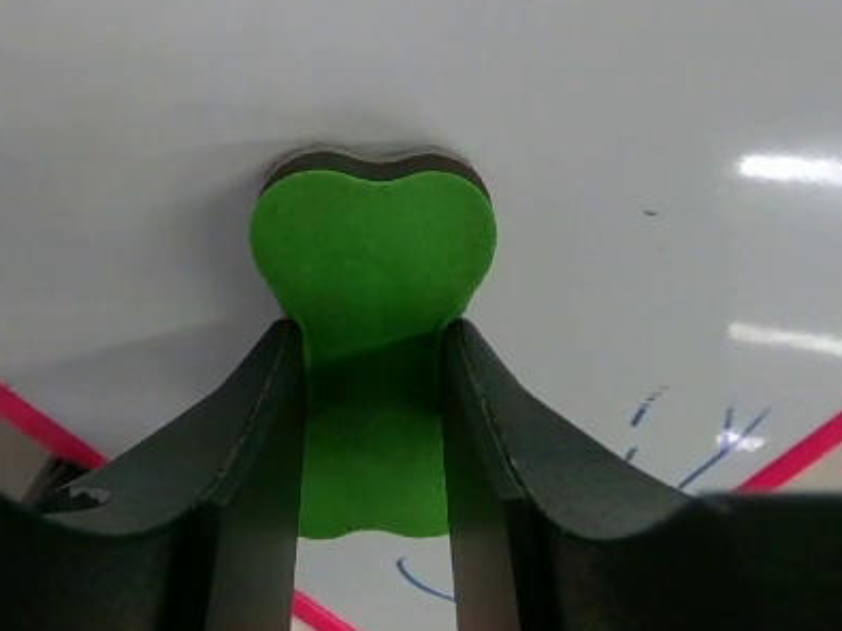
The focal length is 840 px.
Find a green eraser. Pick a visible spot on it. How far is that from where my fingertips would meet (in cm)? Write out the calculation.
Where the fingertips would meet: pixel (374, 340), depth ≈ 14.9 cm
Green eraser: pixel (371, 250), depth ≈ 13.1 cm
Ahead = object depth - fingertip depth = 13.1 - 14.9 = -1.8 cm
Right of the fingertips ≈ 0.0 cm
Down from the fingertips ≈ -1.6 cm
Straight-line distance = sqrt(ahead^2 + right^2 + down^2) = sqrt((-1.8)^2 + 0.0^2 + (-1.6)^2) = 2.4 cm
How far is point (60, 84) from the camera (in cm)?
13.9
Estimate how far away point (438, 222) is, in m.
0.13
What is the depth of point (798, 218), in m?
0.15
